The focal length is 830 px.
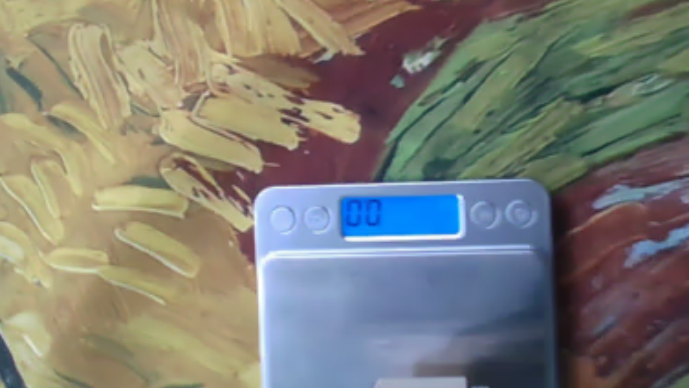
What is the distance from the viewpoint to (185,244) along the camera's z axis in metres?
0.32

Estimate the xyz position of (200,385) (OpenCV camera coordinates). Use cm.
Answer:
(-5.3, 7.1, 31.9)

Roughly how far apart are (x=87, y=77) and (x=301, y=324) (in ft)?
0.40

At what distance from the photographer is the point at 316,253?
29.7 cm

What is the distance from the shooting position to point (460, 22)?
292 millimetres

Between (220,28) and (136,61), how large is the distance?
34 mm

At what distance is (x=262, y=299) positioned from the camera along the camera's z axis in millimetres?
299

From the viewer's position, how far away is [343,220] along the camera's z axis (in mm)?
295

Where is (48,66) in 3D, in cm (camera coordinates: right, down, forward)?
(-10.9, -4.8, 32.2)

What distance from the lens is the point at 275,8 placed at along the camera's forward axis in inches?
11.95

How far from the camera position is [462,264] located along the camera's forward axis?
11.26 inches

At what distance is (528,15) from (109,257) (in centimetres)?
17.9

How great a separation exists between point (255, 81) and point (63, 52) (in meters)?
0.07

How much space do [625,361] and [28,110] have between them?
239 millimetres

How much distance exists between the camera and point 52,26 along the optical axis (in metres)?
0.32

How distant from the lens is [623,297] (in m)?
0.29

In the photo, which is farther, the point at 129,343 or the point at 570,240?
the point at 129,343

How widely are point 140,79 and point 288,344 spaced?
0.11 metres

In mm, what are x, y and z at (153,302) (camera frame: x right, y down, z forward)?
(-71, 41, 320)

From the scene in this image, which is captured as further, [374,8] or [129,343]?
[129,343]

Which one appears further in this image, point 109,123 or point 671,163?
point 109,123
